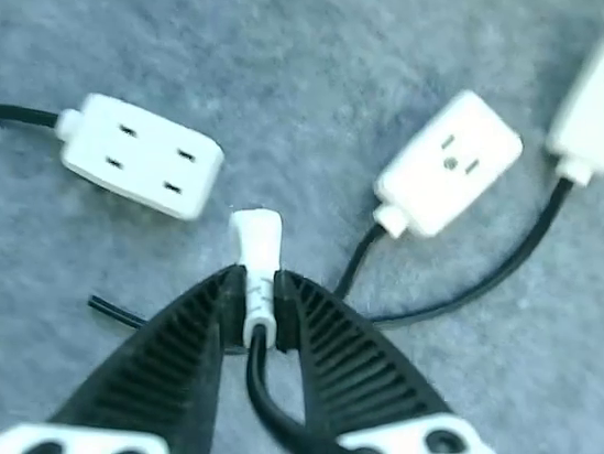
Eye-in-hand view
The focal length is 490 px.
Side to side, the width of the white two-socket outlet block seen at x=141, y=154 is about 3.0 centimeters.
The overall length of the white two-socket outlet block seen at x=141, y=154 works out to 5.9 centimeters.
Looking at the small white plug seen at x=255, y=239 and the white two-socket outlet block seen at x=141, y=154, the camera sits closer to the small white plug.
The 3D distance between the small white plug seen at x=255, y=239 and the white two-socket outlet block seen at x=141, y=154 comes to 5.9 centimeters.
